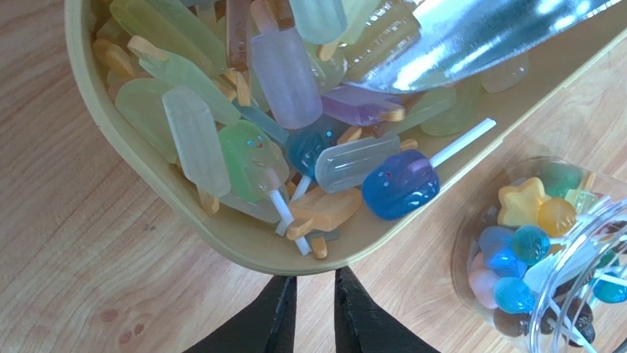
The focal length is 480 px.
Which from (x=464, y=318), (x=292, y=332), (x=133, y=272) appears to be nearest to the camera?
(x=292, y=332)

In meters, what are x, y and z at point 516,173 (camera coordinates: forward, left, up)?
(0.209, -0.089, 0.001)

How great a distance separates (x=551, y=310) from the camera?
0.185 metres

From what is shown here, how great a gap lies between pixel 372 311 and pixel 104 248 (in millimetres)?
93

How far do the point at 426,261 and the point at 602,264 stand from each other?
7.3 centimetres

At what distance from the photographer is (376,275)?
19.6cm

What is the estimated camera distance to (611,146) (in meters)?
0.228

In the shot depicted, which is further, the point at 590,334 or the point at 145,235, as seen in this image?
the point at 590,334

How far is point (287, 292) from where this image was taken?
0.378 feet

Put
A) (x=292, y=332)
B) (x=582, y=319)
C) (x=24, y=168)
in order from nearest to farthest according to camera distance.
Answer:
(x=292, y=332), (x=24, y=168), (x=582, y=319)

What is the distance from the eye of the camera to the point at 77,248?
14.7 centimetres

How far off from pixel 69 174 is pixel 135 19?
5.5 centimetres

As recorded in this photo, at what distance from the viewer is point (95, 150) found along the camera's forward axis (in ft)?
0.461

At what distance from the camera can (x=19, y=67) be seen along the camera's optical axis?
12.7 centimetres

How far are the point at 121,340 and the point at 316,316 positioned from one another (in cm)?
7.4

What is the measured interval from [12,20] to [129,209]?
0.195ft

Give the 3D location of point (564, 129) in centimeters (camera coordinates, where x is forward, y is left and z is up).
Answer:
(21.2, -11.2, 2.0)

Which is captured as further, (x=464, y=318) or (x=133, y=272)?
(x=464, y=318)

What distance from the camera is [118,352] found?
163 mm

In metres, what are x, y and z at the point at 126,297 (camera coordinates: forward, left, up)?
(0.158, 0.063, -0.041)

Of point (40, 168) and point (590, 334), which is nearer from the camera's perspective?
point (40, 168)

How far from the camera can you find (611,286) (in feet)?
0.658

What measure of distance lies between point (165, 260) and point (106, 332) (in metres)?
0.033
